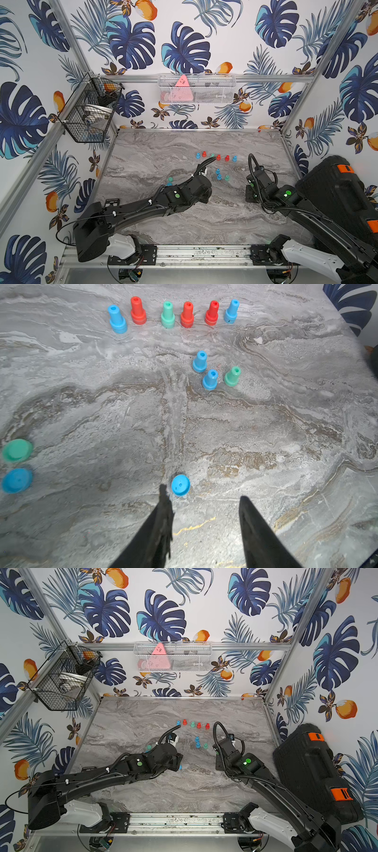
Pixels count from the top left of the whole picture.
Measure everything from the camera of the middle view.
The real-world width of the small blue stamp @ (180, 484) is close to 1.1 inches.
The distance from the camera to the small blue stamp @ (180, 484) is 9.1 inches.
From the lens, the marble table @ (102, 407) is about 9.6 inches away.
